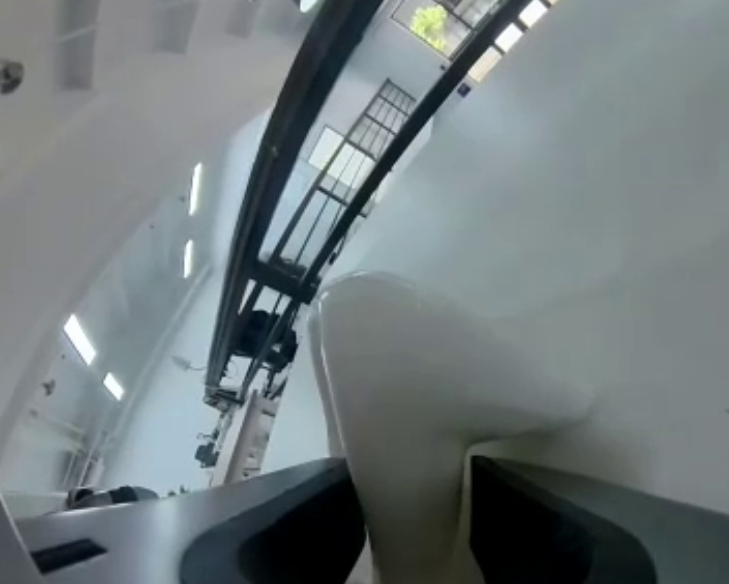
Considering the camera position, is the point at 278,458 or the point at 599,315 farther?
the point at 278,458

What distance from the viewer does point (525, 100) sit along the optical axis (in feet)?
0.879

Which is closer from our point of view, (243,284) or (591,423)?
(591,423)

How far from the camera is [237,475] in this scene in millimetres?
1469

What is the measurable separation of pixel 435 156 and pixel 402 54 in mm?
7437

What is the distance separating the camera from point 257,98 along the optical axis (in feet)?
15.559

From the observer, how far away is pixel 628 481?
0.070 m

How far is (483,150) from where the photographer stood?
300mm

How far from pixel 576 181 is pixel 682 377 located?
0.436 ft

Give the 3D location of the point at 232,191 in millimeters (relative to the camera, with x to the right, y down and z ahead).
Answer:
(-2543, -1921, 5877)

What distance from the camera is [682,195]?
89 mm

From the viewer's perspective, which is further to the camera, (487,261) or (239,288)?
(239,288)

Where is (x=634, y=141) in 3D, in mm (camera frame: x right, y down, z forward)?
(142, -86, 124)

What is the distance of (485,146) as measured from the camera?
301 millimetres

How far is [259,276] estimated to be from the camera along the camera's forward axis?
1105 mm

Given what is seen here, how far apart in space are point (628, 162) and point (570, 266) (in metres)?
0.068

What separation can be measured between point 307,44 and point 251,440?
1723 mm

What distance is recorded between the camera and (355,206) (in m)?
0.829

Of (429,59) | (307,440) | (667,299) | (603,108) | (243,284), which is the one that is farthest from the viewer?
(429,59)

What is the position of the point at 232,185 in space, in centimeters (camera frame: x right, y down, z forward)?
(-253.9, -203.4, 584.7)

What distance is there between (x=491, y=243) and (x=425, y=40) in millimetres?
7949

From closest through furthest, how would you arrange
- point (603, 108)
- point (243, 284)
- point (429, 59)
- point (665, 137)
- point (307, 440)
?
point (665, 137) < point (603, 108) < point (307, 440) < point (243, 284) < point (429, 59)

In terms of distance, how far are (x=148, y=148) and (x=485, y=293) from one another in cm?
445.3
